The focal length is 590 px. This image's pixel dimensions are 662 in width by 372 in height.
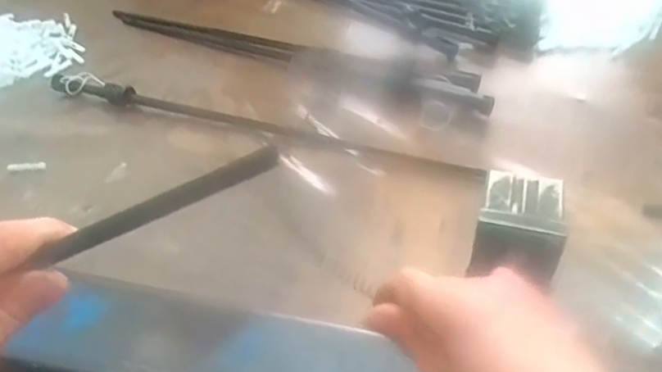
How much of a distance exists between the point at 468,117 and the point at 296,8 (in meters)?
0.536

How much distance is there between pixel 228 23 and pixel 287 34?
0.368ft

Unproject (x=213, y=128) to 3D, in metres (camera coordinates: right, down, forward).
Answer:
(-0.140, -0.069, 0.703)

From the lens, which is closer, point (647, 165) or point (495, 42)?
point (647, 165)

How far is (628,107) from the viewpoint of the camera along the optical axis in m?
0.711

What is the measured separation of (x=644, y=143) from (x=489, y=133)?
0.169 m

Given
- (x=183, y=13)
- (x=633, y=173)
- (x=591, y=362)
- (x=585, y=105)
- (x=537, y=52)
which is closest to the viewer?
(x=591, y=362)

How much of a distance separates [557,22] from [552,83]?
4.66 inches

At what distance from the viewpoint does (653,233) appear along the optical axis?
575mm

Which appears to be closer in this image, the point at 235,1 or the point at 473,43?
the point at 473,43

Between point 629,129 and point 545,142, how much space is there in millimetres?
100

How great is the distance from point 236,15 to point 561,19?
0.575 meters

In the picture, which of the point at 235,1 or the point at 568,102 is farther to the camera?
the point at 235,1

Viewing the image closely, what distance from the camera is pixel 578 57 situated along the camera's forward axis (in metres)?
0.787

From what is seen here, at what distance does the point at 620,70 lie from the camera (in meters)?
0.765

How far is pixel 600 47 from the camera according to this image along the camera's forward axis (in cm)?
79.6

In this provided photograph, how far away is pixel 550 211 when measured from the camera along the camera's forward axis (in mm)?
380

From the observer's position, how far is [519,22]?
82.0cm

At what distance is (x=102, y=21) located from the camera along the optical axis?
873 mm

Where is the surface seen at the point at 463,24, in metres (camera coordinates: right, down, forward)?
(0.183, -0.224, 0.816)

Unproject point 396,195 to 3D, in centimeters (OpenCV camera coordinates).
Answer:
(6.9, 1.0, 61.8)

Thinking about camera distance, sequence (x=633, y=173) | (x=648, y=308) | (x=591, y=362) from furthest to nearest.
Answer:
1. (x=633, y=173)
2. (x=648, y=308)
3. (x=591, y=362)

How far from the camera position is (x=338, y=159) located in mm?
655
